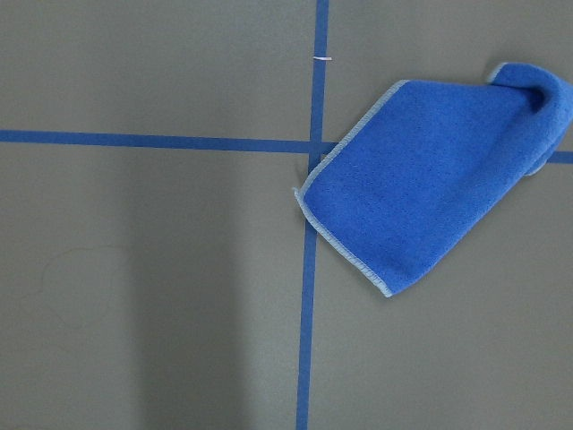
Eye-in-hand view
How far away does the towel at (429, 188) sit from the point where this was shot? Use a full sentence.
The picture puts the towel at (429, 188) at a depth of 34.4 cm.
Kindly provide the distance between point (29, 269) and the towel at (429, 188). Use a full sentence.
The towel at (429, 188) lies at a distance from point (29, 269) of about 34.6 cm.
distance camera point (342, 267)
Use a full sentence.
As far as I can tell, point (342, 267) is 35.4 cm from the camera.
